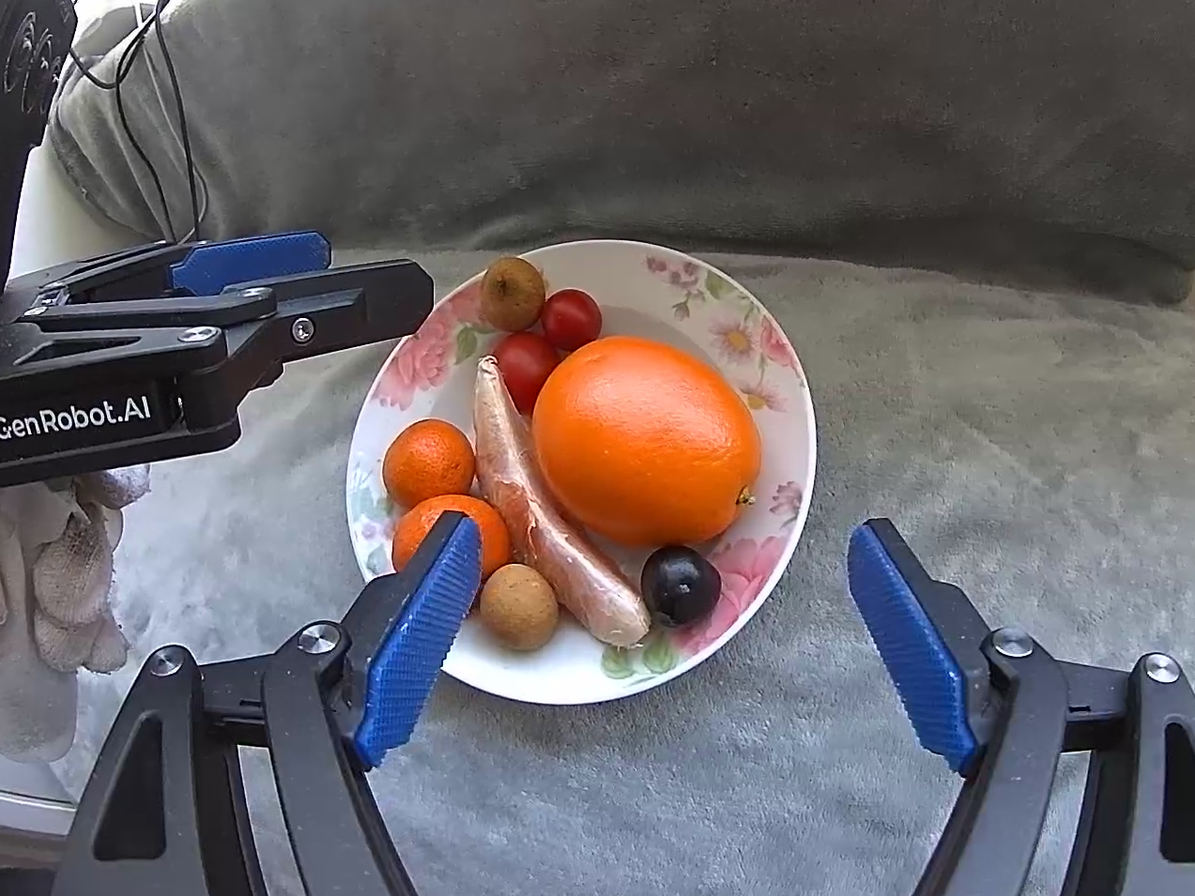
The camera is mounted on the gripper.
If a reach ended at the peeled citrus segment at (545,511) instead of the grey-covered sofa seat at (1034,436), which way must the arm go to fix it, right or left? right
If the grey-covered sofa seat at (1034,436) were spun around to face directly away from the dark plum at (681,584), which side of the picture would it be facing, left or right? right
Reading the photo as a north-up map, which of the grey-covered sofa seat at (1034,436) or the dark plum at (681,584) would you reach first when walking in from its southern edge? the dark plum
